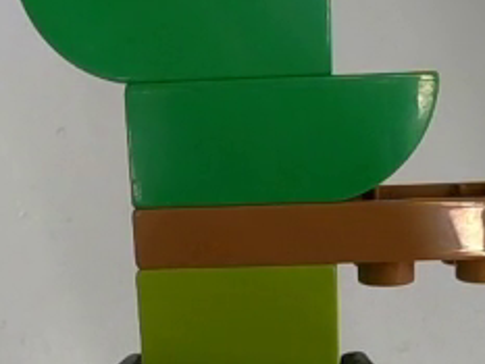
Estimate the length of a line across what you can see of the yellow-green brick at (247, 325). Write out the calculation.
Actual size ≈ 3.1 cm
Opposite edges: (141, 328), (336, 323)
Size in pixels = √((336 - 141)² + (328 - 323)²) = 195 px
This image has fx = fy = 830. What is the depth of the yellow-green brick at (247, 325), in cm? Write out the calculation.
Depth = focal length · actual size / size in pixels = 830 · 3.1 / 195 = 13.2 cm
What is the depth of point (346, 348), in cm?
37.8
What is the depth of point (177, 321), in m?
0.131
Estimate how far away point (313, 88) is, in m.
0.124
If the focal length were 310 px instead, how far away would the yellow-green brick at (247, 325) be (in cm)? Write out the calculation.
Depth = focal length · actual size / size in pixels = 310 · 3.1 / 195 = 4.9 cm
